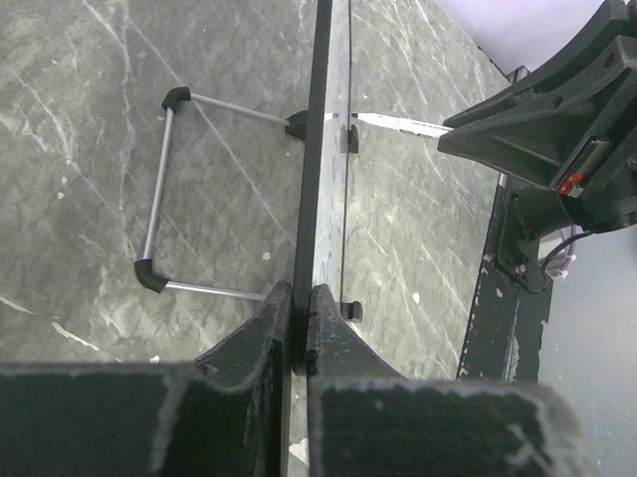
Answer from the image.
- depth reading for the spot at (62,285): 26 cm
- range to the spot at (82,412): 3 cm
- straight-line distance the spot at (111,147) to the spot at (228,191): 9 cm
